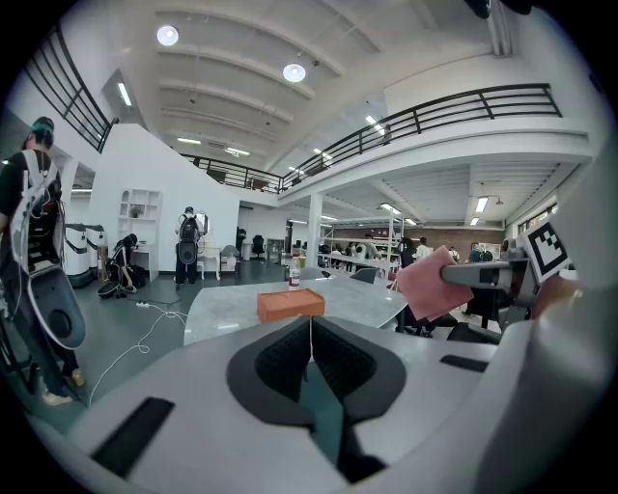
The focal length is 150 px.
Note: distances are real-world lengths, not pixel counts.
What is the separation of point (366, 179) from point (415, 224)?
3986 millimetres

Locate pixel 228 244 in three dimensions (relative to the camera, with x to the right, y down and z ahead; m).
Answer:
(-1.987, -0.028, 3.341)

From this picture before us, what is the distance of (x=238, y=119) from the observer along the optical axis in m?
4.042

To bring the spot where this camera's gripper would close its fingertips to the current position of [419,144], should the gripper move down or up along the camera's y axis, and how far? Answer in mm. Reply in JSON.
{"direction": "up", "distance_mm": 1594}

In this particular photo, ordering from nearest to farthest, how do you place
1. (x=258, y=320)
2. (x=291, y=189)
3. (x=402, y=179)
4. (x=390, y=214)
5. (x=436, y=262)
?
1. (x=436, y=262)
2. (x=258, y=320)
3. (x=390, y=214)
4. (x=402, y=179)
5. (x=291, y=189)

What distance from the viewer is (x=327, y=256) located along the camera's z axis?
3484mm

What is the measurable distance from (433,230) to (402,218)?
4024 millimetres

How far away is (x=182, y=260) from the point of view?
2.219m

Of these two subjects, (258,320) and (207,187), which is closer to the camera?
(258,320)

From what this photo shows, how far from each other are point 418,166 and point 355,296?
7.744 ft

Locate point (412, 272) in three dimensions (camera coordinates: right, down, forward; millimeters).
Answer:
(173, 45, 211)

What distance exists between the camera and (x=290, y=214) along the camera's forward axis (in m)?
6.222

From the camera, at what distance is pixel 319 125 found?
11.735 feet

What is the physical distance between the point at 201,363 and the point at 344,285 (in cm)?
109.9

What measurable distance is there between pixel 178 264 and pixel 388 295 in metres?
3.280

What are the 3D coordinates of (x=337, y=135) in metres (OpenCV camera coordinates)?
(0.890, -3.428, 3.850)

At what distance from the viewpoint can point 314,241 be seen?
3777mm

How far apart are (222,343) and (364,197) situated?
466.7 cm

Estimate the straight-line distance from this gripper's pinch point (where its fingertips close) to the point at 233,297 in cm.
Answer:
70.5

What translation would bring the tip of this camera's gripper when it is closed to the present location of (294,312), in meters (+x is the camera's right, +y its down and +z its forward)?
(-0.058, 0.191, 0.396)

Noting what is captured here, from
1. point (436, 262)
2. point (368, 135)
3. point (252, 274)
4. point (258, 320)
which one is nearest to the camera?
point (436, 262)

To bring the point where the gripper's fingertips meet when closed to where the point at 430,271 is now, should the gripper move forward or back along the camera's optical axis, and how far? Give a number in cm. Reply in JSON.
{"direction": "forward", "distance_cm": 8.3}

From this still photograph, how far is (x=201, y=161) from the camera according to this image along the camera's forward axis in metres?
3.897

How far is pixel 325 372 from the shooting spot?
84mm

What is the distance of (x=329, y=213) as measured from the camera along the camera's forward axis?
5.120 metres

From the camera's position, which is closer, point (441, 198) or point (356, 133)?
point (356, 133)

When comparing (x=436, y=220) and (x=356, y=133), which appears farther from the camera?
(x=436, y=220)
